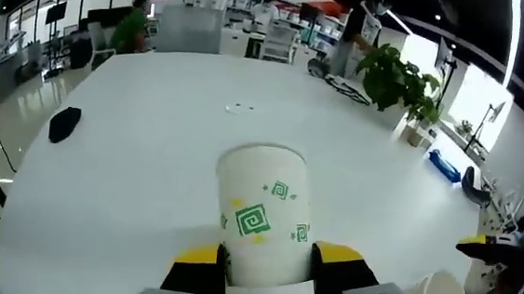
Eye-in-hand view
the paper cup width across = 49 mm
